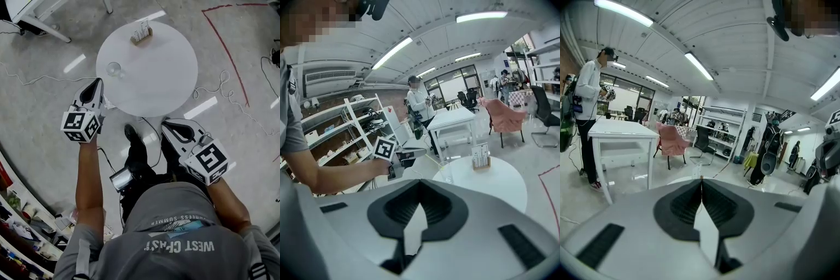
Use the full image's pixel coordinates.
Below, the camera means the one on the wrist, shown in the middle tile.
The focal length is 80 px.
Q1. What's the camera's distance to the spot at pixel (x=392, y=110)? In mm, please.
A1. 2547 mm.

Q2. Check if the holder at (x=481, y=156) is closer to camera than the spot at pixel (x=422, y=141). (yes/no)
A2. Yes.

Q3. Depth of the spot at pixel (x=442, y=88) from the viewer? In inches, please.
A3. 151.3 in.

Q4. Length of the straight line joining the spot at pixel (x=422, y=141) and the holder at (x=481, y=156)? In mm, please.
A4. 2023 mm.

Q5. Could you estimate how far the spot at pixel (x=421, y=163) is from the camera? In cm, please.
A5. 150.7 cm.

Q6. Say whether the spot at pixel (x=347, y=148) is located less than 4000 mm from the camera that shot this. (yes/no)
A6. Yes.

